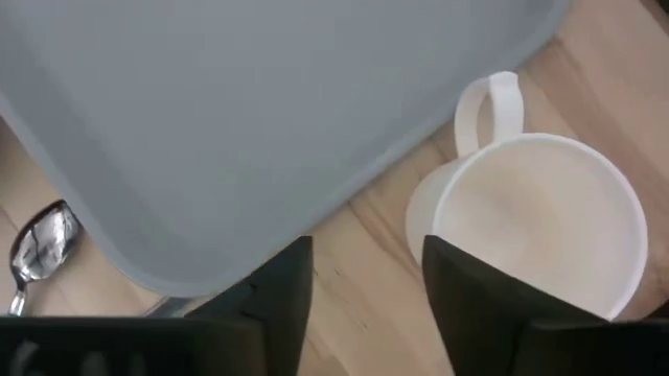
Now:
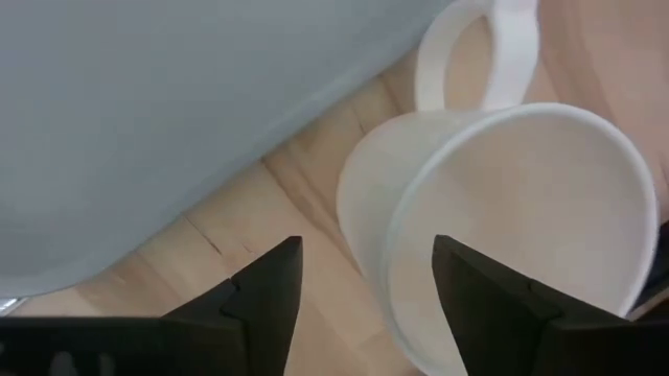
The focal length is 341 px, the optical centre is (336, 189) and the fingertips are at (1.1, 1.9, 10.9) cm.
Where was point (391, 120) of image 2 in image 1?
[440, 167]
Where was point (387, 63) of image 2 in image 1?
[433, 128]
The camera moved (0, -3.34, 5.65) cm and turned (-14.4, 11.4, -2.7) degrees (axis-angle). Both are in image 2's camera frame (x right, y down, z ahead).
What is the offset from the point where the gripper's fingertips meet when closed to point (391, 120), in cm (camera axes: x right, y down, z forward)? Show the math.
Same point in image 1: (440, 167)
Lens distortion: small
Corrected for the turn = (440, 167) rotated by (14.4, -11.4, 2.7) degrees = (375, 84)
Parallax in y = 84 − 120 = -36 px
Pixels from centre = 84 − 189 = -105 px
Depth = (focal length × move down − pixels from centre × move ahead) ÷ parallax = (341 × (-3.34) − (-105) × 5.65) ÷ (-36) = (-1138.94 − (-593.25)) ÷ (-36) = -545.69 ÷ (-36) = 15.2 cm
Right of the camera = (x − centre x) × depth ÷ focal length = (391 − 336) × 15.2 ÷ 341 = 2.5 cm
Down from the camera = (y − centre y) × depth ÷ focal length = (120 − 189) × 15.2 ÷ 341 = -3.1 cm
From the fingertips = (right, down, depth) − fingertips = (2.5, -3.1, 15.2) − (1.1, 1.9, 10.9) = (1.4, -5.0, 4.3) cm
Between the fingers? no
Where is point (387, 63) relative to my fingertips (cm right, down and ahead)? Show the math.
Same point in image 1: (433, 128)
Lens distortion: small
Corrected for the turn = (433, 128) rotated by (14.4, -11.4, 2.7) degrees = (372, 41)
Parallax in y = 41 − 63 = -22 px
Pixels from centre = 41 − 189 = -148 px
Depth = (focal length × move down − pixels from centre × move ahead) ÷ parallax = (341 × (-3.34) − (-148) × 5.65) ÷ (-22) = (-1138.94 − (-836.2)) ÷ (-22) = -302.74 ÷ (-22) = 13.8 cm
Right of the camera = (x − centre x) × depth ÷ focal length = (387 − 336) × 13.8 ÷ 341 = 2.1 cm
Down from the camera = (y − centre y) × depth ÷ focal length = (63 − 189) × 13.8 ÷ 341 = -5.1 cm
From the fingertips = (right, down, depth) − fingertips = (2.1, -5.1, 13.8) − (1.1, 1.9, 10.9) = (1.0, -7.0, 2.9) cm
Between the fingers? no
